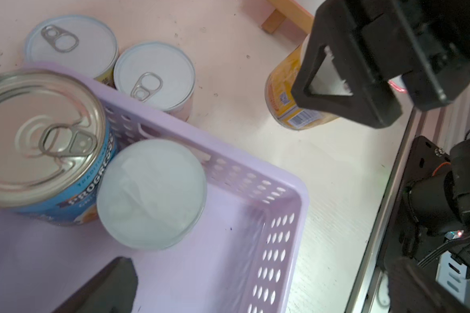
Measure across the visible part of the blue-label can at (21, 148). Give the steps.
Actual span ~ 8.5 cm
Edge pixels: (8, 208), (40, 69)
Span in pixels = sqrt((40 - 8)**2 + (208 - 69)**2) = 143 px
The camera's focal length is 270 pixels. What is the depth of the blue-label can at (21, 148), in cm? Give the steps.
Distance from the camera = focal length * actual span / span in pixels = 270 * 8.5 / 143 = 16.0 cm
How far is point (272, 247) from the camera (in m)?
0.25
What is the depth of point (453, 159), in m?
0.28
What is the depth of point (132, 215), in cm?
18.7
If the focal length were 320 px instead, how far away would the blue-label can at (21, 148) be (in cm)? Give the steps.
Distance from the camera = focal length * actual span / span in pixels = 320 * 8.5 / 143 = 19.0 cm
